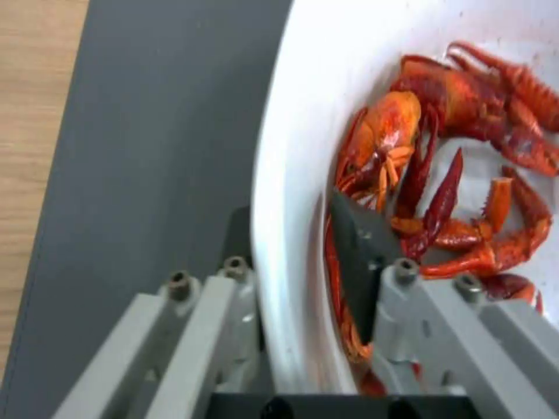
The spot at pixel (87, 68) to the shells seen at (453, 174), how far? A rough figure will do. approx. 25 centimeters
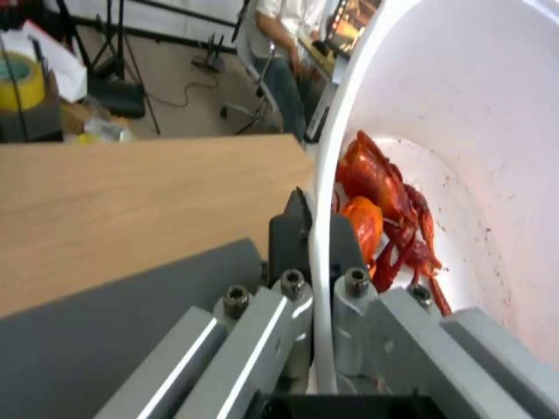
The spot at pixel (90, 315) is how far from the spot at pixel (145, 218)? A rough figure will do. approx. 16 centimeters
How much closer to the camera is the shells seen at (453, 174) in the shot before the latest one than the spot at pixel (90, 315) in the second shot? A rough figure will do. 22 centimeters
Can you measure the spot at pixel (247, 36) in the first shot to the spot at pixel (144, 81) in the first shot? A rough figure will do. approx. 8 centimeters
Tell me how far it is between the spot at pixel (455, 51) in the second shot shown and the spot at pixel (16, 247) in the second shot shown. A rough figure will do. approx. 54 centimeters
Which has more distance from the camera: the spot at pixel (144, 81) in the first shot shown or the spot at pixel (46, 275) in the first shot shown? the spot at pixel (144, 81) in the first shot shown
